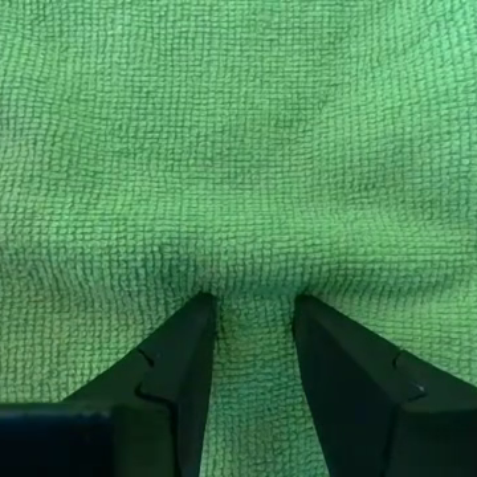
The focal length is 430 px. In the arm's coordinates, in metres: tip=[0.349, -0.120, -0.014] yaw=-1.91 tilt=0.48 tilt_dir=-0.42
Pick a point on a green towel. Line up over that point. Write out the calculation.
Green towel: pixel (257, 151)
Where the gripper would land: (260, 317)
Gap right in the picture ≈ -0.001 m
Gap up in the picture ≈ 0.042 m
Picture right, in the arm's axes = (cos(yaw), sin(yaw)) = (cos(-1.91), sin(-1.91)) = (-0.333, -0.943)
Picture up, in the arm's axes = (-sin(yaw), cos(yaw)) = (0.943, -0.333)
Move = gap right · picture right + gap up · picture up = -0.001 · (-0.333, -0.943) + 0.042 · (0.943, -0.333) = (0.040, -0.013) m
New position = tip + move = (0.349, -0.120) + (0.040, -0.013) = (0.389, -0.133) m
Distance to move = √(0.040² + (-0.013)²) = 0.042 m
Already lined up (within 0.02 m)? 0.042 ≥ 0.02, so no
